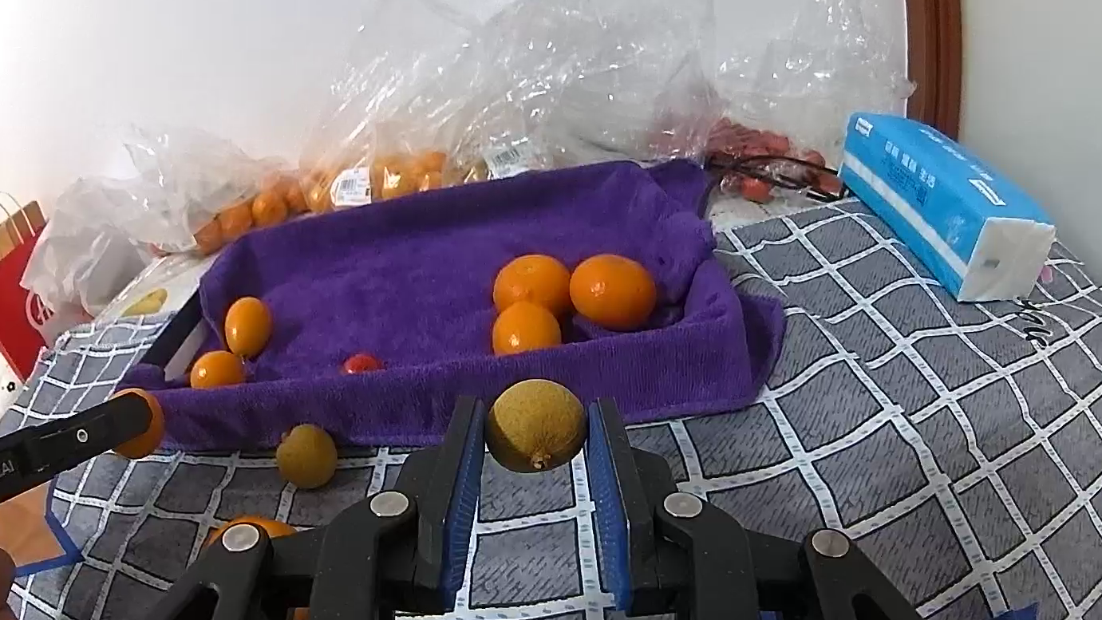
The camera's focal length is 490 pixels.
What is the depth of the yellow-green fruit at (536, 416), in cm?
11.7
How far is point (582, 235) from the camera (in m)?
0.330
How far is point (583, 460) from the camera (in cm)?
18.1
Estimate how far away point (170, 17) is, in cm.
42.7
